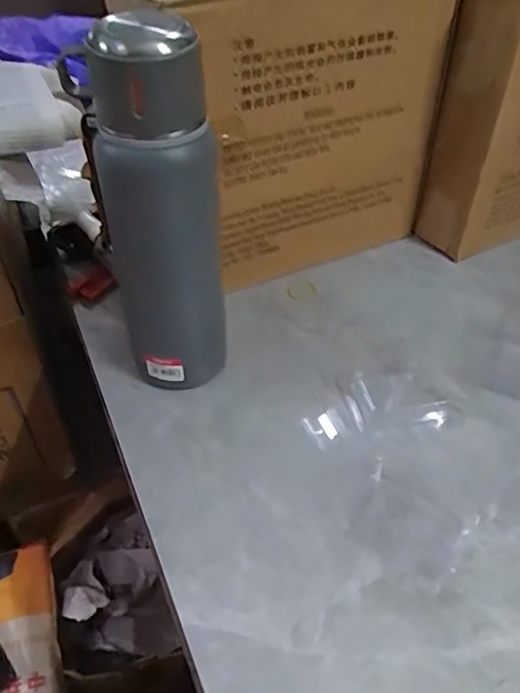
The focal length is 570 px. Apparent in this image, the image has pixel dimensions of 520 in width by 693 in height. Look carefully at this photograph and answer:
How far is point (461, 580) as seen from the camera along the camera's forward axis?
36.9 cm

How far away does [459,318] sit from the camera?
0.54 m

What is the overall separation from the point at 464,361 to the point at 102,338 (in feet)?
1.10

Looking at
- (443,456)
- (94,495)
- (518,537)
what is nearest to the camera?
(518,537)

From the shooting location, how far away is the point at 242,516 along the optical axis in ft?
1.32

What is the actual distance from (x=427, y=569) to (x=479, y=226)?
385 mm

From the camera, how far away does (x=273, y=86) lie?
0.47 meters

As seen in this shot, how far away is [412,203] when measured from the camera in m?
0.63

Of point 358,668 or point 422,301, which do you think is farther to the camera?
point 422,301

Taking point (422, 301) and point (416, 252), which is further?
point (416, 252)

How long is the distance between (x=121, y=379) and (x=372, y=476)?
0.764 feet

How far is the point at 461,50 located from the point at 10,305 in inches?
19.16

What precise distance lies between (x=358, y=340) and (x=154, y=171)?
0.25m

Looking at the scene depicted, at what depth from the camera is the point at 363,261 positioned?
24.49 inches

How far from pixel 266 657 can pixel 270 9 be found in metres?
0.45

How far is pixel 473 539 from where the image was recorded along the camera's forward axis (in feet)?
1.28

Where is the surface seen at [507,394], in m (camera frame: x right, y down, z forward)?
(0.213, 0.041, 0.487)

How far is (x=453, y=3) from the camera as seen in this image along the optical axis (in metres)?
0.50

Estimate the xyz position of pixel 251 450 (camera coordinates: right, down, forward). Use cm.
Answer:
(-0.6, 8.1, 44.3)

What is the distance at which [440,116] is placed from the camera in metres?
0.57

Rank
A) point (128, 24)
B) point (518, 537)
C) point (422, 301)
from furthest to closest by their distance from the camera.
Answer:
1. point (422, 301)
2. point (518, 537)
3. point (128, 24)

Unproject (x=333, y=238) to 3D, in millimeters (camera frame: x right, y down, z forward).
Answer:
(78, -116, 607)

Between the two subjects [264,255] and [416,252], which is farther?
[416,252]
